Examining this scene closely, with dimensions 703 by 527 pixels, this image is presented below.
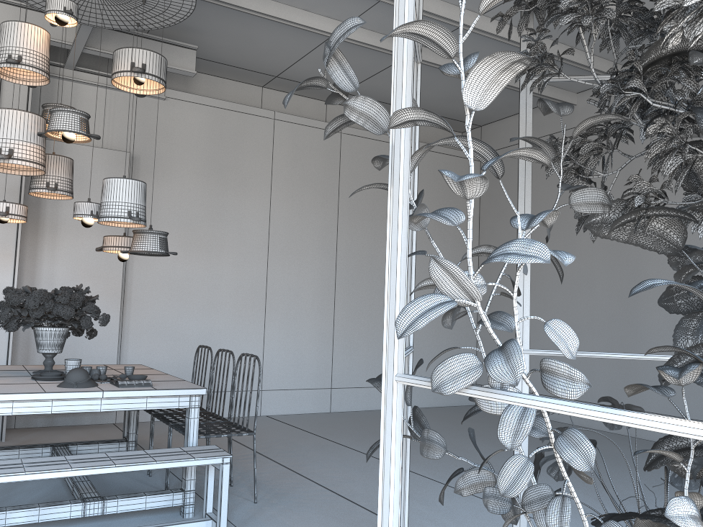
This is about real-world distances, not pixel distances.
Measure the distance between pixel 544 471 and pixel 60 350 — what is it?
4.04m

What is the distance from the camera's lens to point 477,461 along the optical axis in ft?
19.1

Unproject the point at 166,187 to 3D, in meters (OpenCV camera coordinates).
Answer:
(-2.17, -0.89, 7.45)

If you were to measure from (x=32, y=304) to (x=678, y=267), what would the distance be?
3812mm

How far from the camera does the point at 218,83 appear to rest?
8332 mm

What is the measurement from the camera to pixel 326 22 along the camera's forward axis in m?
6.55

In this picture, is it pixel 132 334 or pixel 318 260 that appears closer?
pixel 132 334

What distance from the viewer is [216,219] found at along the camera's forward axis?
305 inches

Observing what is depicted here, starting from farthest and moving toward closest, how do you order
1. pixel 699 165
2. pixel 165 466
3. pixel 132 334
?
1. pixel 132 334
2. pixel 165 466
3. pixel 699 165

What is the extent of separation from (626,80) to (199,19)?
18.6ft

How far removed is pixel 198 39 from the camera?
720 centimetres

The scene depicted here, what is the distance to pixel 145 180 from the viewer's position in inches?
289

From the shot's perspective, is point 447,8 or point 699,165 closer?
point 699,165

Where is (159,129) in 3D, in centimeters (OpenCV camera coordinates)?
(-224, -156, 744)

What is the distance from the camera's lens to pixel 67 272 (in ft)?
22.0

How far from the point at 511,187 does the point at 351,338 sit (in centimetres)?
326

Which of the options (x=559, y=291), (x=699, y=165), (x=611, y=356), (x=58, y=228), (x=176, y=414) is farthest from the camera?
(x=559, y=291)

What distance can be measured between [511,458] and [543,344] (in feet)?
25.0

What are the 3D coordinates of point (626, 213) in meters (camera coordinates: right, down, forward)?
(0.81, -0.15, 1.90)

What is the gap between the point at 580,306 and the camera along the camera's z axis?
26.9 ft

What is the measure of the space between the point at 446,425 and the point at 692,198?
6084mm

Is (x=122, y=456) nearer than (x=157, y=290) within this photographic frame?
Yes

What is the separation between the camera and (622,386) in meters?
7.58
